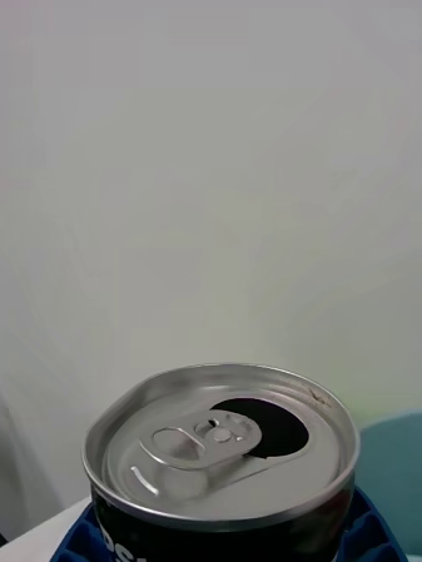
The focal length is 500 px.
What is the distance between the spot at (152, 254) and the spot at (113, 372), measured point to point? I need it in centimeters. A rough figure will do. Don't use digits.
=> twenty-seven centimetres
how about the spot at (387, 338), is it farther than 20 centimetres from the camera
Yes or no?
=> yes
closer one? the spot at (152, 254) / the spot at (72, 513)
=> the spot at (152, 254)
